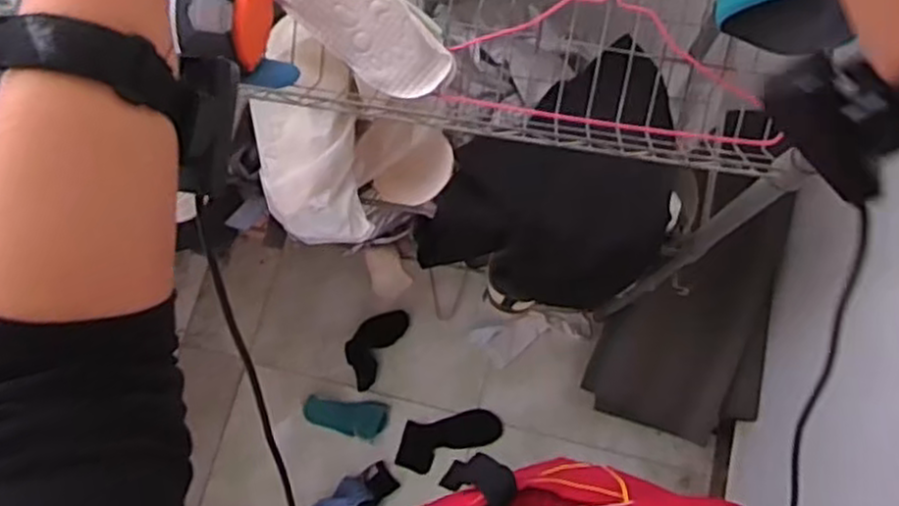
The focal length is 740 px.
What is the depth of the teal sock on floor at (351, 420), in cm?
155.1
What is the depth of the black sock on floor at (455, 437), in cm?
153.6
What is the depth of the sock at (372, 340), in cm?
157.9
